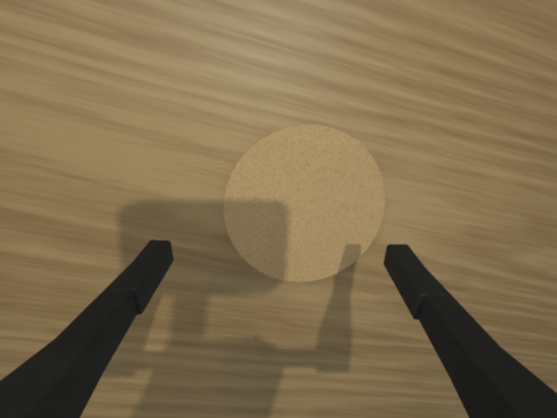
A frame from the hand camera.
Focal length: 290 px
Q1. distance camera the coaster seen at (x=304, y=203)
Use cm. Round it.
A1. 16

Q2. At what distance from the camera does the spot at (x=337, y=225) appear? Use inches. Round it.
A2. 7

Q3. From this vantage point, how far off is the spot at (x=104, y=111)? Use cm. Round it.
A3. 14

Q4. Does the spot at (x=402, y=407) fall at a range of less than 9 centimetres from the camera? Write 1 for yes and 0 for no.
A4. 0

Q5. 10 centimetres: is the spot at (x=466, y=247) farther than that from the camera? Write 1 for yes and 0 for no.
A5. 1

